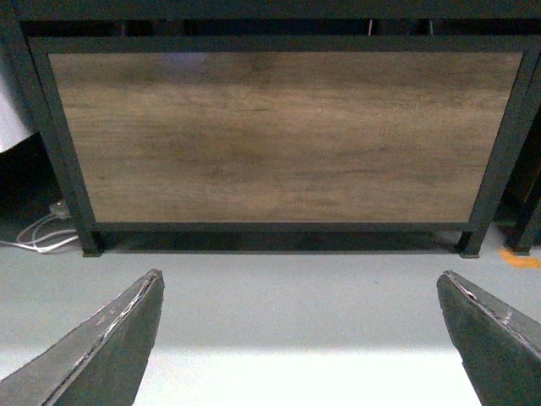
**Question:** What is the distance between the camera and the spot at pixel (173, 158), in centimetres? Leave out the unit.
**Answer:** 76

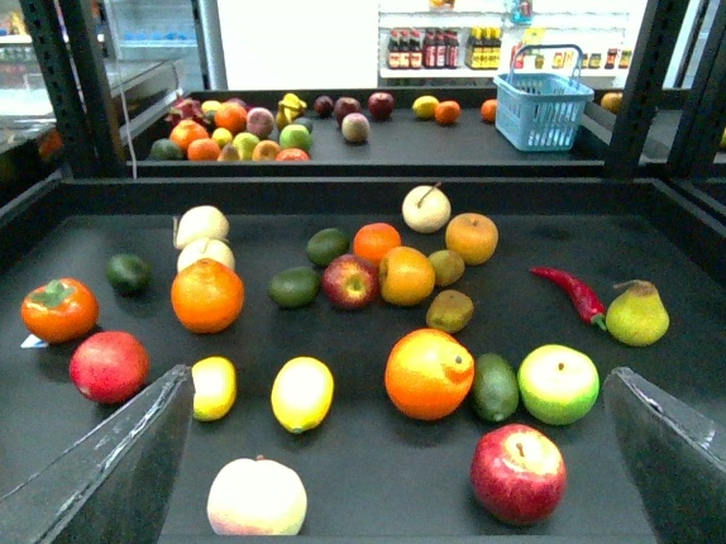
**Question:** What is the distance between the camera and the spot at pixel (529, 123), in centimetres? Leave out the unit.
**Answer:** 133

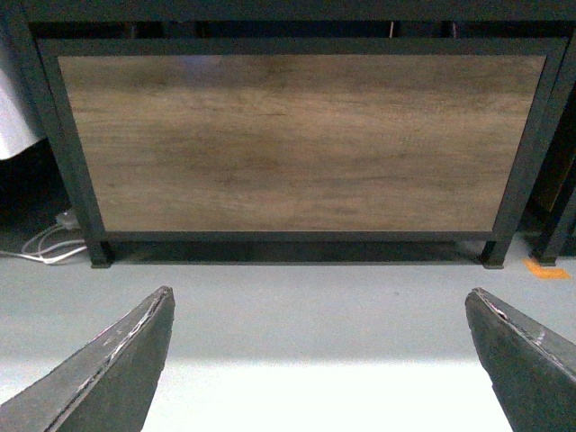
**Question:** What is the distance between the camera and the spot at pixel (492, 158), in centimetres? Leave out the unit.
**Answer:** 74

